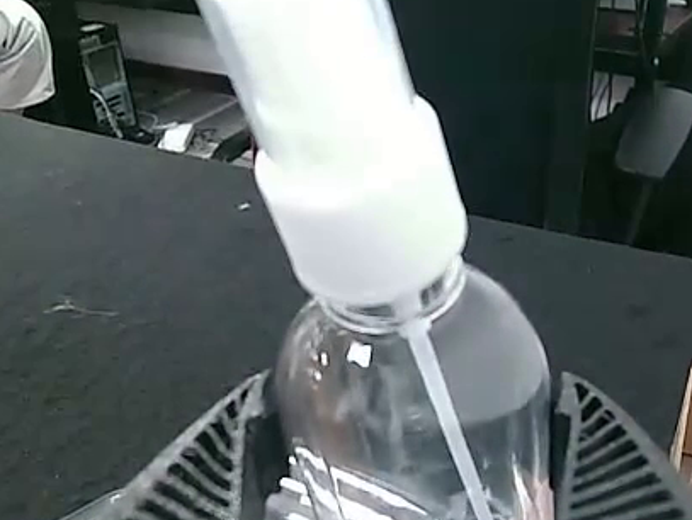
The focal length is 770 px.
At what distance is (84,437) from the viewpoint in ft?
1.178

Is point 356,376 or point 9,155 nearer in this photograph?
point 356,376

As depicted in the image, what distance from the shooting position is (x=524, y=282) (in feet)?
1.413

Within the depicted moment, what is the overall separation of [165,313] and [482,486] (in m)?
0.336

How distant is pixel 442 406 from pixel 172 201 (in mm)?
444

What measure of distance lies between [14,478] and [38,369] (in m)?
0.069

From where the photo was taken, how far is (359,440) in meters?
0.113

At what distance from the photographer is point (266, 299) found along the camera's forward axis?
1.423ft

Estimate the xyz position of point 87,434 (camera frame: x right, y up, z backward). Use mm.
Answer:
(-116, -79, -361)

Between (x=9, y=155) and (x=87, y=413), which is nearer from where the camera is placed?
(x=87, y=413)

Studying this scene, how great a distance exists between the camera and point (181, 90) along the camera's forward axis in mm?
2194

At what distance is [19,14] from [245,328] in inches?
56.27

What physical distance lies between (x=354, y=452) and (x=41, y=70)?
5.709 ft

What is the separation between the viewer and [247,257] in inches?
18.41

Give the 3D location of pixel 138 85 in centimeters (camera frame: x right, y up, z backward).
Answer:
(-58.0, 49.0, -223.4)

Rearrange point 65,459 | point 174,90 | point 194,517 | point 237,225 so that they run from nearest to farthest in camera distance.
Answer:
point 194,517
point 65,459
point 237,225
point 174,90

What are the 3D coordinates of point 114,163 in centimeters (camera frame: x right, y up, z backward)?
(-16.8, 7.0, -58.0)

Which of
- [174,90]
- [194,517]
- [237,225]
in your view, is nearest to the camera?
[194,517]

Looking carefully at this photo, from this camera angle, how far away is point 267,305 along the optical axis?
42.9 centimetres

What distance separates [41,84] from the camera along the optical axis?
5.546ft

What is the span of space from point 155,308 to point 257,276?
5.9cm

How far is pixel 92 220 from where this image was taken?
0.516m
